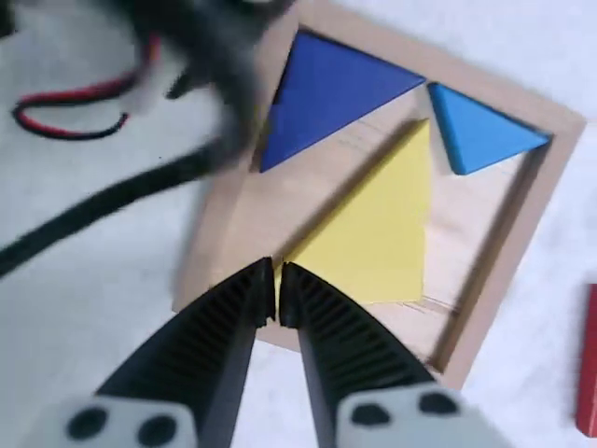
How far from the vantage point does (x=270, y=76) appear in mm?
162

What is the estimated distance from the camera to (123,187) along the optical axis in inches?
6.48

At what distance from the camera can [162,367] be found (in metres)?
0.087

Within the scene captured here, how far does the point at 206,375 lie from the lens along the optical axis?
0.282 ft

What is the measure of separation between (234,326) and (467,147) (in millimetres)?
117

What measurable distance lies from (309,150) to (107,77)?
0.081 m

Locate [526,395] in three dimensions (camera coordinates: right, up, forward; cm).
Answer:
(9.5, -7.4, 18.3)

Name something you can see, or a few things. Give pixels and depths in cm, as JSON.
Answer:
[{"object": "square wooden tray", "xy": [547, 186], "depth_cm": 16.9}, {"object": "light blue triangle", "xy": [481, 134], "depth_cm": 16.5}, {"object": "dark blue triangle", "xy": [326, 90], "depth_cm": 16.2}]

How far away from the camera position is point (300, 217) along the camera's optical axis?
0.172m

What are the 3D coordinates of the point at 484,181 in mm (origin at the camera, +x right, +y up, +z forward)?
(72, 18, 173)

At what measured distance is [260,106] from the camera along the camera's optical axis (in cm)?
16.4

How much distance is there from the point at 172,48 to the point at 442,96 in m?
0.105

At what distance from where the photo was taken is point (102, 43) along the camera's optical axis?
158 millimetres

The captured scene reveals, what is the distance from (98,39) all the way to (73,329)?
11.2 cm

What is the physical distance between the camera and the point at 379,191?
170mm
